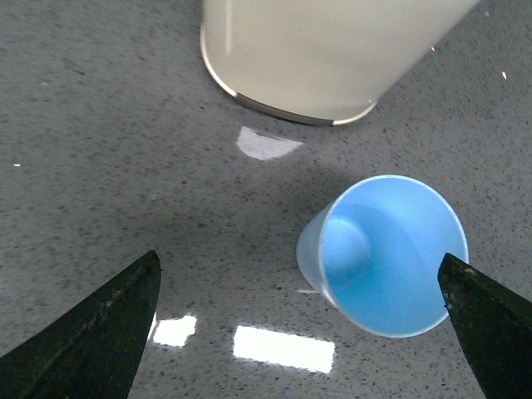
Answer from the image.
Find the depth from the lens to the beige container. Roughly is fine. 17 cm.
